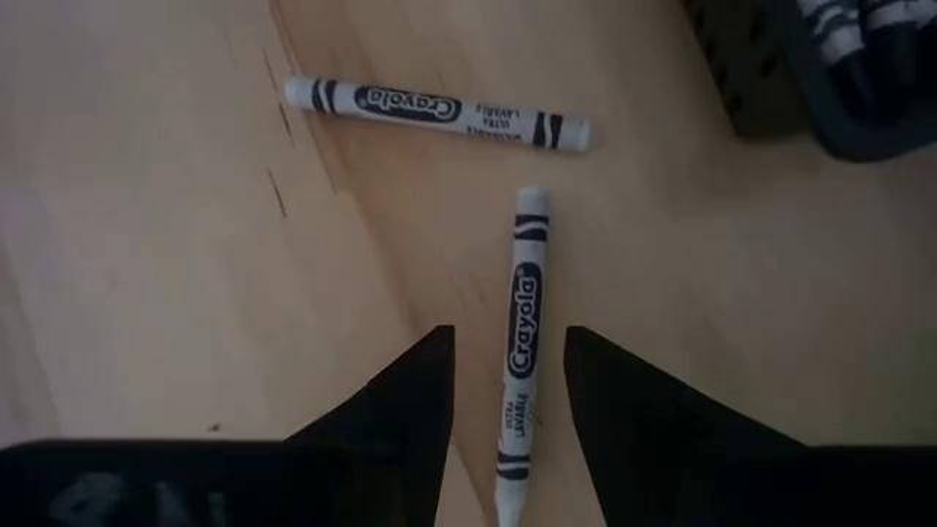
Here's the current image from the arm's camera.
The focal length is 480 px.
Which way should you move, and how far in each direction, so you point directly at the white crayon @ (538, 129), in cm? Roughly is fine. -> right: 1 and up: 5
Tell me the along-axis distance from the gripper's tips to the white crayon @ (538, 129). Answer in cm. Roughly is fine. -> 3
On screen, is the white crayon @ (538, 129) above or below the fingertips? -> above
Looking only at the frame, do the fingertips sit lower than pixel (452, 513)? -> no
